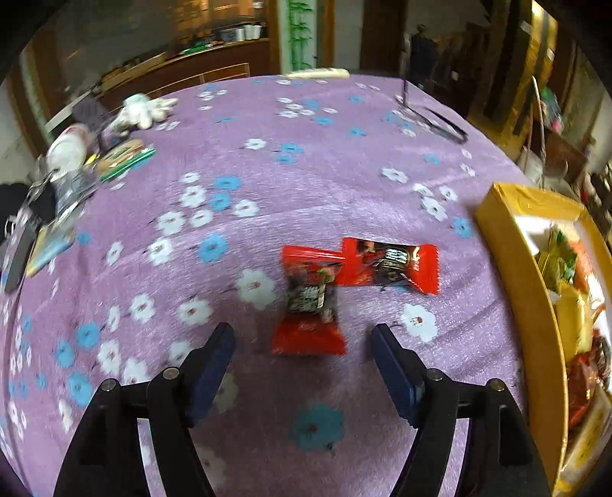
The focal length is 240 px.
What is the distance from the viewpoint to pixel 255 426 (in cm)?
9.7

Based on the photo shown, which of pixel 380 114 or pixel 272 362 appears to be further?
pixel 380 114

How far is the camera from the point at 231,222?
0.165 metres

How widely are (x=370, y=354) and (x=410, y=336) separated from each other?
0.089 feet

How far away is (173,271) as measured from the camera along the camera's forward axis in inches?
5.62

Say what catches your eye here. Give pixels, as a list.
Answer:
- box (536, 286)

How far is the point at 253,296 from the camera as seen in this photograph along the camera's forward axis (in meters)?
0.135

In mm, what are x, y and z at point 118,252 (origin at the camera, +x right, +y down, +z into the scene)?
(-152, -10, 151)

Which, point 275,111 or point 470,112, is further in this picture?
point 470,112

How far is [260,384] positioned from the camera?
0.109 metres

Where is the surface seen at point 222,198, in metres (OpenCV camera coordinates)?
(-0.066, -0.054, 0.181)

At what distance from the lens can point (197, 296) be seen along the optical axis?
13.4 cm

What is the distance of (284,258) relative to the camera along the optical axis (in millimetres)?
137

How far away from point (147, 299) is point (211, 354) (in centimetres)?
8.0

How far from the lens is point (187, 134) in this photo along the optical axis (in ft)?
0.830

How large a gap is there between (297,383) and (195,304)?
0.248 feet

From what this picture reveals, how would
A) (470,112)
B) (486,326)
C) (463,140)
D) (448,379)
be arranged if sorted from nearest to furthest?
(448,379), (486,326), (463,140), (470,112)

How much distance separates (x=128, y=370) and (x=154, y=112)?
400 millimetres
